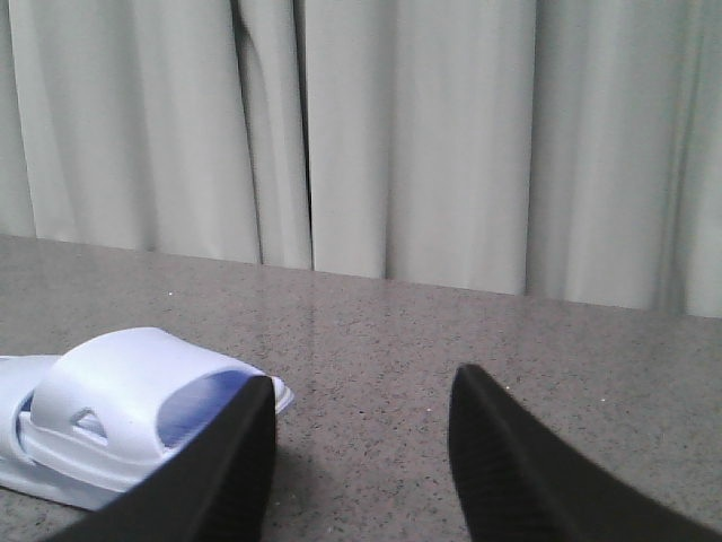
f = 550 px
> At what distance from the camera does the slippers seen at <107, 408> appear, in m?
approximately 0.273 m
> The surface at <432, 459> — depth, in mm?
approximately 372 mm
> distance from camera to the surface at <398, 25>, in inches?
approximately 24.6 in
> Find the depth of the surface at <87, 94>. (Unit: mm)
approximately 722 mm
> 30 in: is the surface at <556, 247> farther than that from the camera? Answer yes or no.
no
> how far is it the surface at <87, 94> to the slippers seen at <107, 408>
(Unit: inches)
approximately 22.9 in
